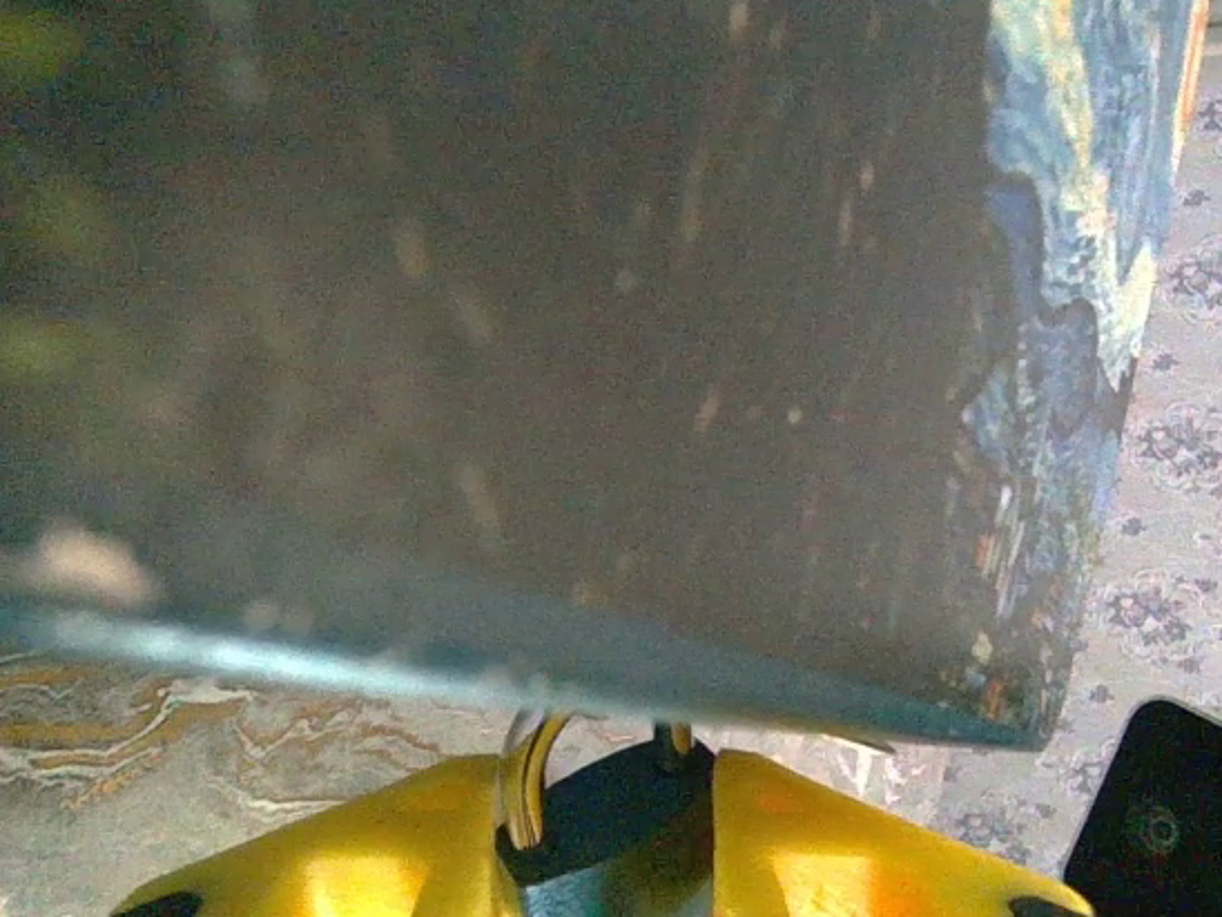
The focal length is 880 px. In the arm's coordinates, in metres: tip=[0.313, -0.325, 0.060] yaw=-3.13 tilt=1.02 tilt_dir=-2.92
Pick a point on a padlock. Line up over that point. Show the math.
Padlock: pixel (607, 848)
Going straight down, the gripper lands at: (603, 805)
Error right in the image ≈ -0.008 m
Error up in the image ≈ 0.002 m
Image right, in the arm's axes = (cos(yaw), sin(yaw)) = (cos(-3.13), sin(-3.13)) = (-1.000, -0.012)
Image up, in the arm's axes = (-sin(yaw), cos(yaw)) = (0.012, -1.000)
Move = error right × image right + error up × image up = -0.008 × (-1.000, -0.012) + 0.002 × (0.012, -1.000) = (0.008, -0.002) m
New position = tip + move = (0.313, -0.325) + (0.008, -0.002) = (0.321, -0.327) m
Distance to move = √(0.008² + (-0.002)²) = 0.008 m
Already lined up (within 0.02 m)? 0.008 < 0.02, so yes
